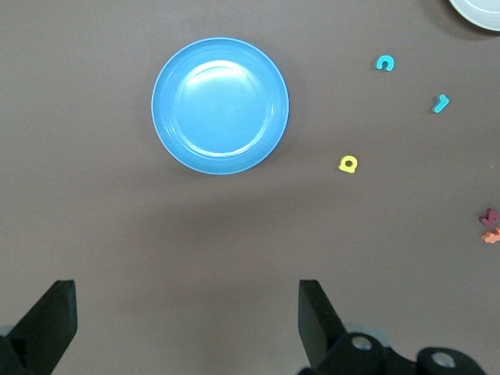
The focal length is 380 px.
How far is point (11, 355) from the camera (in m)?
0.101
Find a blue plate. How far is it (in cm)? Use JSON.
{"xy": [221, 99], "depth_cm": 55.8}
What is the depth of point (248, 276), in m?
0.608
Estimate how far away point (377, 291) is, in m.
0.605
